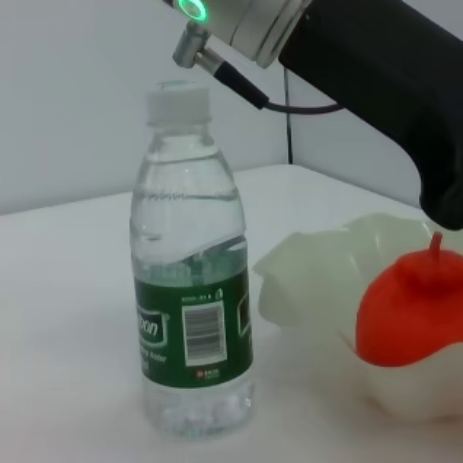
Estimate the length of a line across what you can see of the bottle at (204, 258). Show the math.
Real span: about 5.7 cm
Endpoints: (132, 264), (246, 255)
Span in the image = sqrt((246 - 132)^2 + (264 - 255)^2) = 114 px
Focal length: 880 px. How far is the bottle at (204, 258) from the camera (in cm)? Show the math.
Depth = focal length * real span / span in the image = 880 * 5.7 / 114 = 44.0 cm
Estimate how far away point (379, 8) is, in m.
0.309
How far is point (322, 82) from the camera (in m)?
0.316
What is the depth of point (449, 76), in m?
0.306
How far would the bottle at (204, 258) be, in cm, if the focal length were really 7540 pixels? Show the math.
Depth = focal length * real span / span in the image = 7540 * 5.7 / 114 = 377.0 cm
